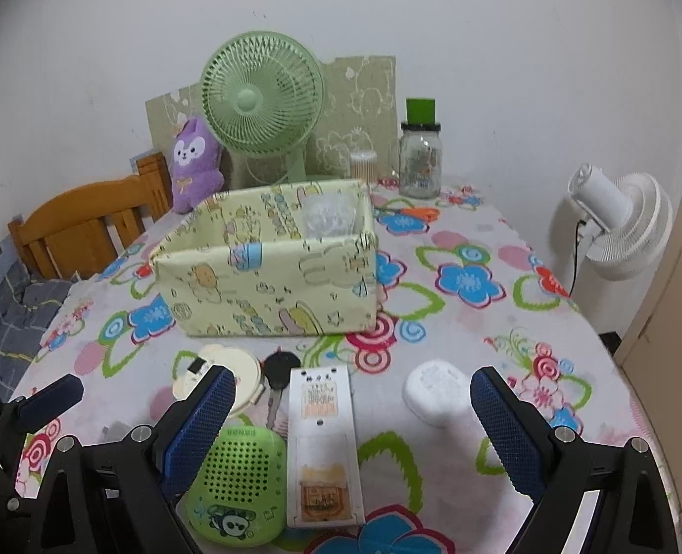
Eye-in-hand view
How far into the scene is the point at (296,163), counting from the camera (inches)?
21.2 in
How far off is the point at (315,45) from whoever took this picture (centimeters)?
49.8 cm
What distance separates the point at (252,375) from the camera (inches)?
9.1 in
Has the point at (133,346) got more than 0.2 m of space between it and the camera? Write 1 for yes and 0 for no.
1
